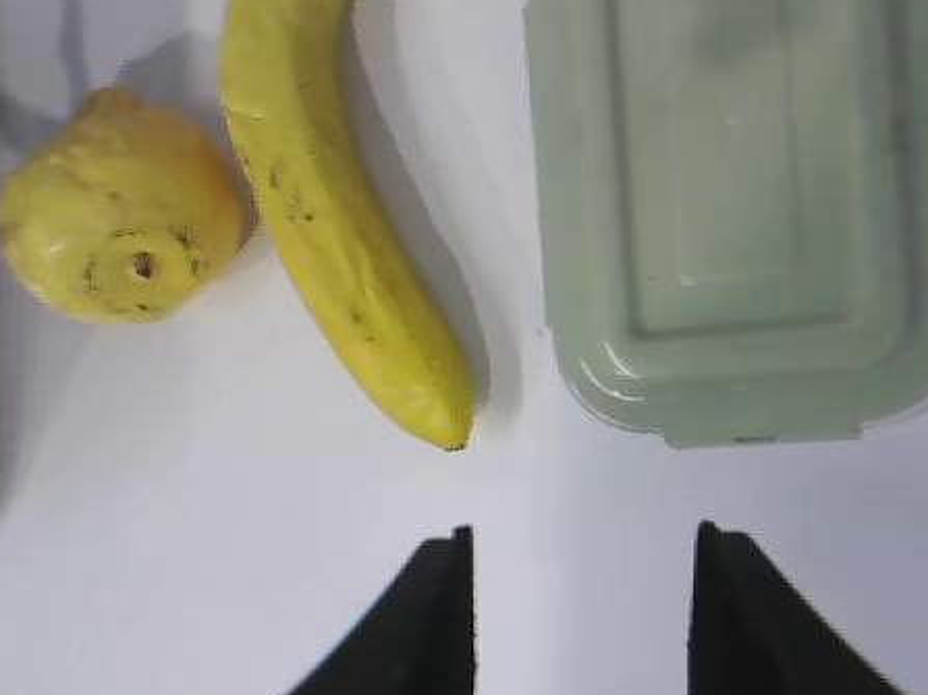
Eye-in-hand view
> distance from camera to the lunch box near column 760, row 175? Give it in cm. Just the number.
23.7
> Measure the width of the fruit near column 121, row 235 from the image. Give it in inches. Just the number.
2.9
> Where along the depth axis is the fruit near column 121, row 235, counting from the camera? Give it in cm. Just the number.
31.9
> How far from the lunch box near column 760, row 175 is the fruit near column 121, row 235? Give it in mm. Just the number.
203
